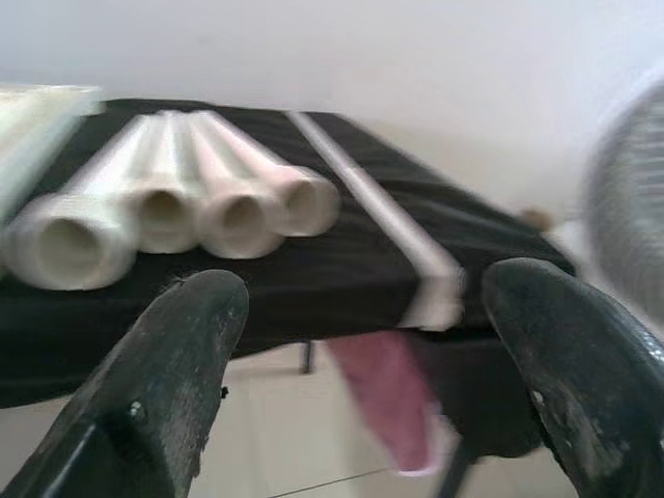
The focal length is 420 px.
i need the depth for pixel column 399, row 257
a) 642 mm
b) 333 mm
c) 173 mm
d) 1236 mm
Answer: b
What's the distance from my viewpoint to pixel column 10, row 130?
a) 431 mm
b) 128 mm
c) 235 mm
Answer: a
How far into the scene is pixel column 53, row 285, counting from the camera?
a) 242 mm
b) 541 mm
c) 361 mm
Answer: a
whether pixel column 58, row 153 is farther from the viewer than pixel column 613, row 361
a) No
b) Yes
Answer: b
